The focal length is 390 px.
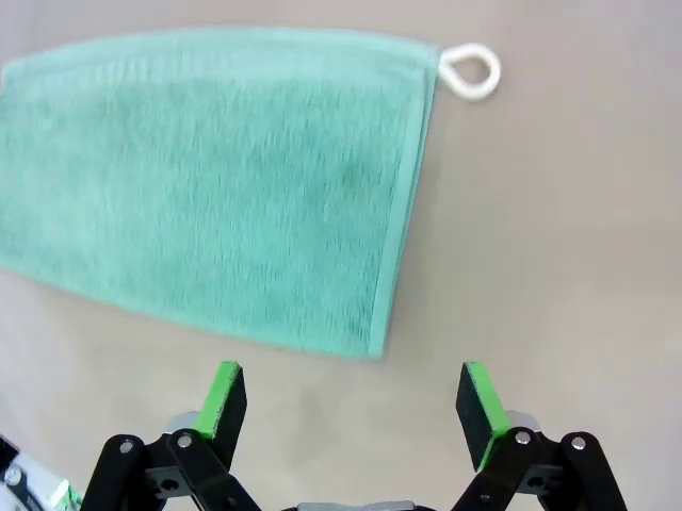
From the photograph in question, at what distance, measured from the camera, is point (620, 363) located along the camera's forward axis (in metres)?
0.204

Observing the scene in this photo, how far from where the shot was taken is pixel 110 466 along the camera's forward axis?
0.258ft

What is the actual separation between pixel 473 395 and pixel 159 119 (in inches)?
8.67

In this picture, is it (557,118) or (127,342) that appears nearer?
(557,118)

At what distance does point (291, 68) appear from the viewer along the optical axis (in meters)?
0.187

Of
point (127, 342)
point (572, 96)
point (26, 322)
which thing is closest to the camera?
point (572, 96)

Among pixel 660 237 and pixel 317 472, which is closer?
pixel 660 237

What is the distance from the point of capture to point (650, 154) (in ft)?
0.548

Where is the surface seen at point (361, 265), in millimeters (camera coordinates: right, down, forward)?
(10, 0, 212)

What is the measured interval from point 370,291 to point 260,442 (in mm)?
148

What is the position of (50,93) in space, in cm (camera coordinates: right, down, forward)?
(-22.0, -13.0, 21.0)

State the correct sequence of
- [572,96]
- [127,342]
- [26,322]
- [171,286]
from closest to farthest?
[572,96] < [171,286] < [127,342] < [26,322]

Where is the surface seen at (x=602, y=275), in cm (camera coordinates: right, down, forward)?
(15.3, 0.6, 19.2)

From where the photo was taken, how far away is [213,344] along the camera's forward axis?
0.798 ft

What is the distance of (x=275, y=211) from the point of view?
211 millimetres

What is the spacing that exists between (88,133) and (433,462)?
333mm

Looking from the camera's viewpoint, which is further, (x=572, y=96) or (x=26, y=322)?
(x=26, y=322)

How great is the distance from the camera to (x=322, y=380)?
23.8 cm

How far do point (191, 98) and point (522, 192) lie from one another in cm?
19.3

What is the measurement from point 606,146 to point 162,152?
25.8cm

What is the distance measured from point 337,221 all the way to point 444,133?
0.074 metres

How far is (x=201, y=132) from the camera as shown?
0.668 ft

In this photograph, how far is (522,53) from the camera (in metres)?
0.167
